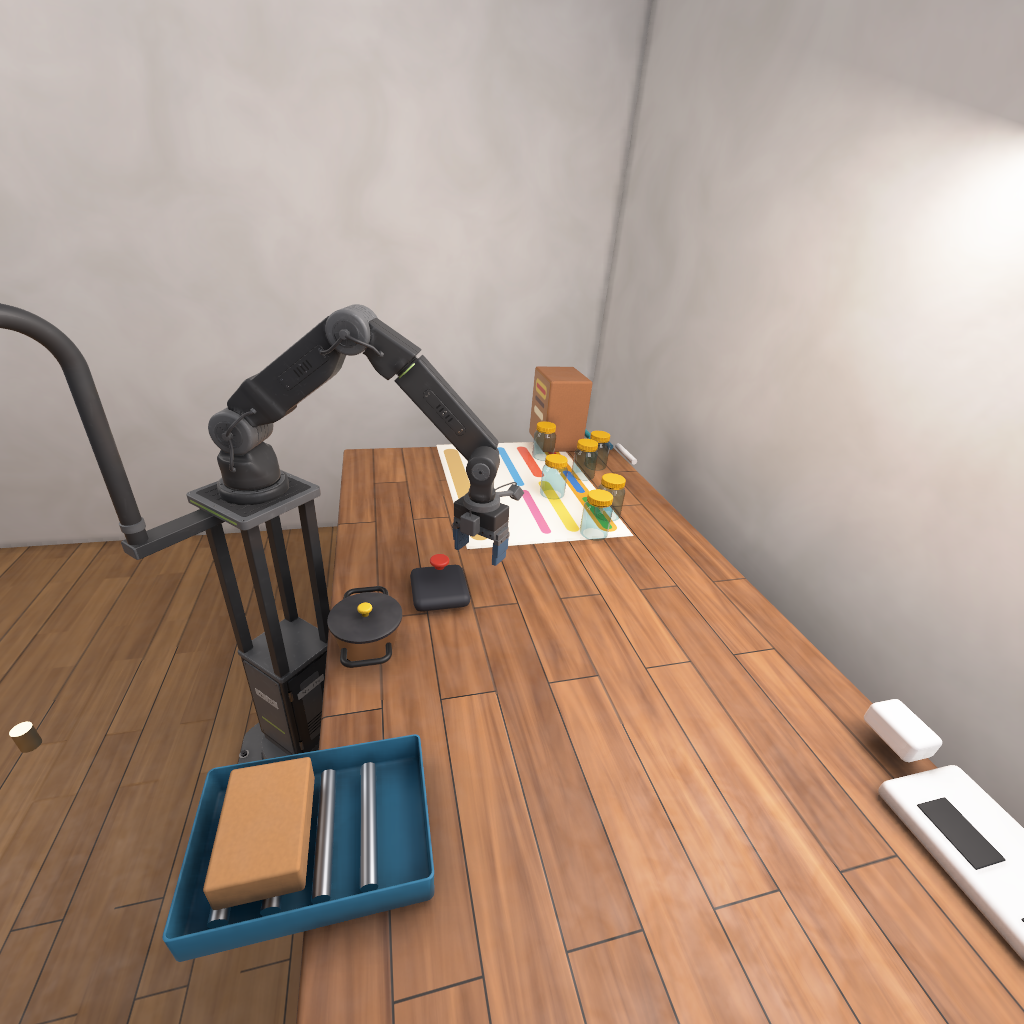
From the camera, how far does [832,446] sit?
1.221 meters

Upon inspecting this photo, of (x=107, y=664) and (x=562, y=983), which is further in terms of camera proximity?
(x=107, y=664)

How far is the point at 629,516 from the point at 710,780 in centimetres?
73.2

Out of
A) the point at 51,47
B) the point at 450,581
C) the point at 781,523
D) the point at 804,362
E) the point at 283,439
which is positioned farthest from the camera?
the point at 283,439

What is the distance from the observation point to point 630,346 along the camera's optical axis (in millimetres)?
2151

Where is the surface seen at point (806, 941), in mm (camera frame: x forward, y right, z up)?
(561, 327, -477)

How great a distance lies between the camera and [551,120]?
6.387 ft

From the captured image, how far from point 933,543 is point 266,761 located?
1.238 metres

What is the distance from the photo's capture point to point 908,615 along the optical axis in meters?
1.067

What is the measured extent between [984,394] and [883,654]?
573 millimetres

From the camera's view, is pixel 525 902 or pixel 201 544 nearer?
pixel 525 902

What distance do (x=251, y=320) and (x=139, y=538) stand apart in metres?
1.452

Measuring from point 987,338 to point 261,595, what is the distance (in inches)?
57.97

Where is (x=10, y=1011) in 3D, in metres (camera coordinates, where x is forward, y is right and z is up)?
(1.015, -1.007, -1.003)

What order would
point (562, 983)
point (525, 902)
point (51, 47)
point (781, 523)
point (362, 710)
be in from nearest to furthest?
point (562, 983) < point (525, 902) < point (362, 710) < point (781, 523) < point (51, 47)

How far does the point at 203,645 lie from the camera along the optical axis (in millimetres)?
1864

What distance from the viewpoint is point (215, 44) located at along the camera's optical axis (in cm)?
162.6

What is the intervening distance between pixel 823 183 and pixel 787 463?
2.196 feet

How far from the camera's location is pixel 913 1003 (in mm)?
521

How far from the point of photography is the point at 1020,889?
595 mm

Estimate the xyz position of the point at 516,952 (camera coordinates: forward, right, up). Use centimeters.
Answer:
(53.4, 0.5, -46.5)

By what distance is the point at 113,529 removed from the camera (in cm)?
233.9

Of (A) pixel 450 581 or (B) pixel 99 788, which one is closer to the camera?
(A) pixel 450 581
